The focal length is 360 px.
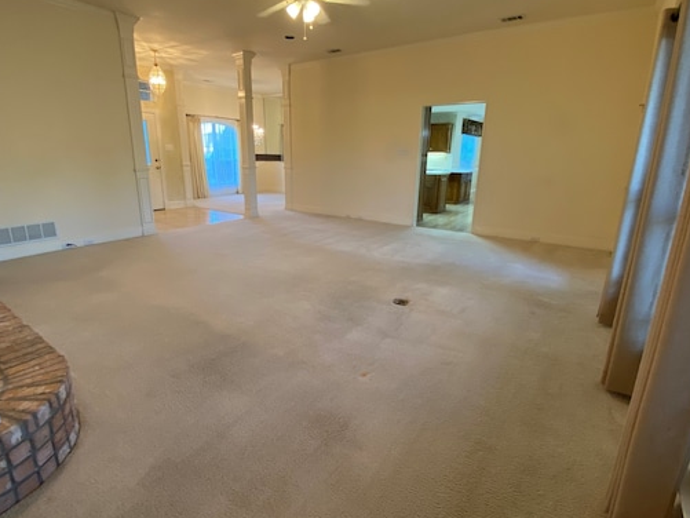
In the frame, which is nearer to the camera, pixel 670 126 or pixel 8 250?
pixel 670 126

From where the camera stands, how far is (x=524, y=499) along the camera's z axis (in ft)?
4.68

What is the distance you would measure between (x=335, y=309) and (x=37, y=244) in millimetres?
3876

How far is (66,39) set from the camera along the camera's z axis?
410 cm

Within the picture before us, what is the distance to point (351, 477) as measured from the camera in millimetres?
1473

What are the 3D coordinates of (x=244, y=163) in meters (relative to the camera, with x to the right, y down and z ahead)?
(-1.84, -1.74, 6.47)

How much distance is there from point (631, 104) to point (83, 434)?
6.04 m

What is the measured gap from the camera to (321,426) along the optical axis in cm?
173

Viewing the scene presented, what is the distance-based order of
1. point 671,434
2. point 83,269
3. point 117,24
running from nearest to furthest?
point 671,434, point 83,269, point 117,24

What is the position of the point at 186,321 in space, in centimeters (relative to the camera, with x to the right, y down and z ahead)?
(-119, 46, 269)

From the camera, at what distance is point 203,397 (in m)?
1.90

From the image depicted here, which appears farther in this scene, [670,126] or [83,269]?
[83,269]

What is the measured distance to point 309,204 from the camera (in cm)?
745

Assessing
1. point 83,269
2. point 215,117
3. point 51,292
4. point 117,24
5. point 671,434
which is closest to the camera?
point 671,434

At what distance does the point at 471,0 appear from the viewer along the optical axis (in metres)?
3.95

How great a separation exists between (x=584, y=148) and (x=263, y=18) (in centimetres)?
441

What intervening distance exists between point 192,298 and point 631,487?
293 cm

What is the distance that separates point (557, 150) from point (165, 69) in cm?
741

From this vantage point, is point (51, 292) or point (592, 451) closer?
point (592, 451)

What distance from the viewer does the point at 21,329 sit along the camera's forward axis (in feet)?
6.17

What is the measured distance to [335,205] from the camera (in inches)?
280

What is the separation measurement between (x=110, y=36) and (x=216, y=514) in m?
5.50

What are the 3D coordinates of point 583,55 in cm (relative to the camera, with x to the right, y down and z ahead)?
(295, -254, 459)
